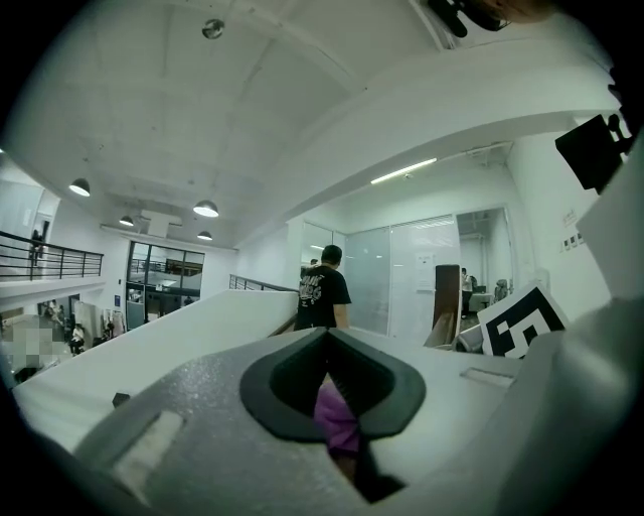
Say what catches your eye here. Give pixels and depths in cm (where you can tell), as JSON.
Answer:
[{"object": "cloth", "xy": [336, 416]}, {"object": "person", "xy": [324, 289], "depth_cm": 112.7}]

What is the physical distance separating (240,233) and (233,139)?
311.9cm

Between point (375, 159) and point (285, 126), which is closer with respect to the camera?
point (375, 159)

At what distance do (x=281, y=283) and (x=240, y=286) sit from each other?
273.9cm

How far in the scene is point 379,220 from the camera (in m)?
3.24

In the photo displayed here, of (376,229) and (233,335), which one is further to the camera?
(376,229)

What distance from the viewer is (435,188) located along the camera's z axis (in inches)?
93.98

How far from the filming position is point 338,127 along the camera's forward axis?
163.0 centimetres

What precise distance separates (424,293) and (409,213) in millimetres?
1576

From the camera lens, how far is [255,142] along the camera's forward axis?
7.900ft

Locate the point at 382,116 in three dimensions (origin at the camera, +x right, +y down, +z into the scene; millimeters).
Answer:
(570, -1345, 1131)

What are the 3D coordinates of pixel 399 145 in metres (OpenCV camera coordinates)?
(0.600, -0.861, 0.988)

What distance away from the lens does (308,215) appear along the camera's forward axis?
10.448 ft

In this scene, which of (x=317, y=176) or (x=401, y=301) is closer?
(x=317, y=176)

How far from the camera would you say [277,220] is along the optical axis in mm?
2677

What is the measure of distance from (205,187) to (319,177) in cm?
386.6

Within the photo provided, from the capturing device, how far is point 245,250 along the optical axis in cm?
517.1

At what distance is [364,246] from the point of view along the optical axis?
3477 millimetres
